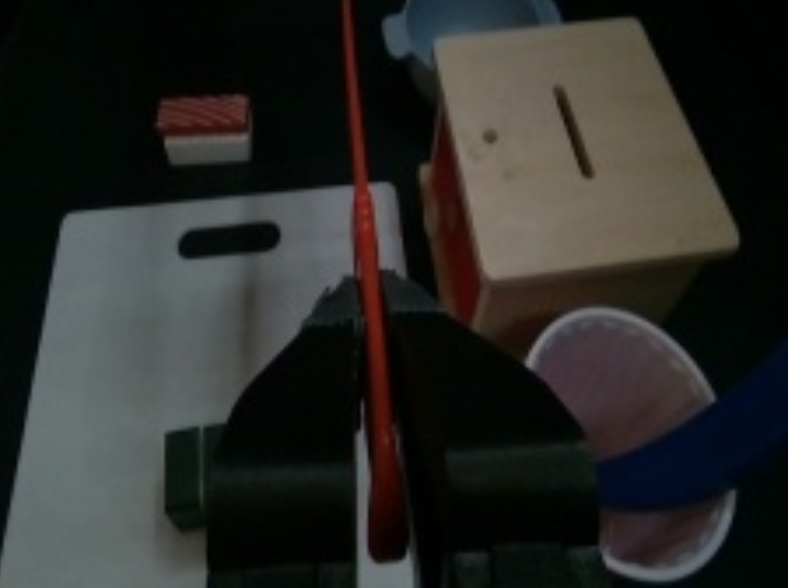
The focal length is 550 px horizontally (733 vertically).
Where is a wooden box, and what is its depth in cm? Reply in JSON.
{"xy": [565, 169], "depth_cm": 32.4}
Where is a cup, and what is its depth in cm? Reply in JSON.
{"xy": [628, 383], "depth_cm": 30.1}
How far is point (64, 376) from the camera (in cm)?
38.2
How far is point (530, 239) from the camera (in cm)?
30.2
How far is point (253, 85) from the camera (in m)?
0.51
